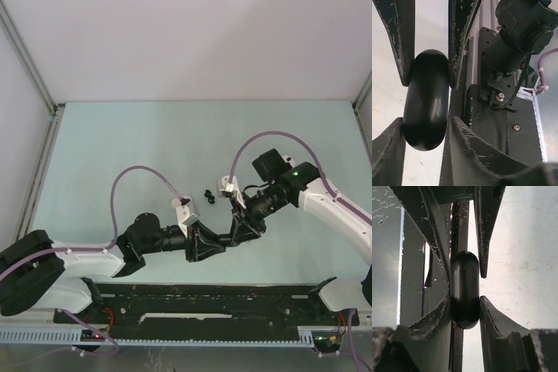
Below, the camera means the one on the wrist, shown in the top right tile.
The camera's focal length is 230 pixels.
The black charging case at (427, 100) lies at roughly 12.4 centimeters from the camera.
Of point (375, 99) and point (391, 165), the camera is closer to point (391, 165).
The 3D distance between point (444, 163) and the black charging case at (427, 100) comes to 18.9 centimeters.
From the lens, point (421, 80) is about 13.2 centimeters away.
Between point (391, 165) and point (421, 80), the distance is 5.4 centimeters.
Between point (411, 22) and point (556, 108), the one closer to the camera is point (411, 22).
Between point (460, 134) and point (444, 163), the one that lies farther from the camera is point (444, 163).
